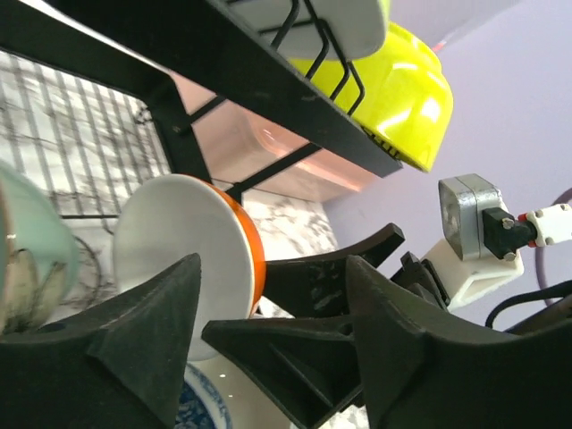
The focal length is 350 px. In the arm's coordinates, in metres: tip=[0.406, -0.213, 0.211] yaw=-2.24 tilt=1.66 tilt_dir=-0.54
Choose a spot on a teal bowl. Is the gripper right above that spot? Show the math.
Teal bowl: pixel (38, 249)
Where the gripper would land: (31, 380)
Offset right in the picture ≈ -0.063 m
Offset up in the picture ≈ 0.000 m
Picture right, in the arm's axes = (cos(yaw), sin(yaw)) = (cos(-2.24), sin(-2.24)) = (-0.620, -0.784)
Picture up, in the arm's axes = (-sin(yaw), cos(yaw)) = (0.784, -0.620)
Move = offset right * picture right + offset up * picture up = -0.063 * (-0.620, -0.784) + 0.000 * (0.784, -0.620) = (0.039, 0.049) m
New position = tip + move = (0.406, -0.213) + (0.039, 0.049) = (0.445, -0.164) m
Distance to move = sqrt(0.039^2 + 0.049^2) = 0.063 m
Lined up (within 0.02 m)? 0.063 >= 0.02, so no
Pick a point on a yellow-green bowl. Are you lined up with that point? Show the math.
Yellow-green bowl: pixel (406, 107)
Where the gripper would land: (31, 380)
Offset right in the picture ≈ 0.004 m
Offset up in the picture ≈ 0.064 m
Picture right, in the arm's axes = (cos(yaw), sin(yaw)) = (cos(-2.24), sin(-2.24)) = (-0.620, -0.784)
Picture up, in the arm's axes = (-sin(yaw), cos(yaw)) = (0.784, -0.620)
Move = offset right * picture right + offset up * picture up = 0.004 * (-0.620, -0.784) + 0.064 * (0.784, -0.620) = (0.048, -0.043) m
New position = tip + move = (0.406, -0.213) + (0.048, -0.043) = (0.454, -0.256) m
Distance to move = sqrt(0.048^2 + (-0.043)^2) = 0.064 m
Lined up (within 0.02 m)? 0.064 >= 0.02, so no
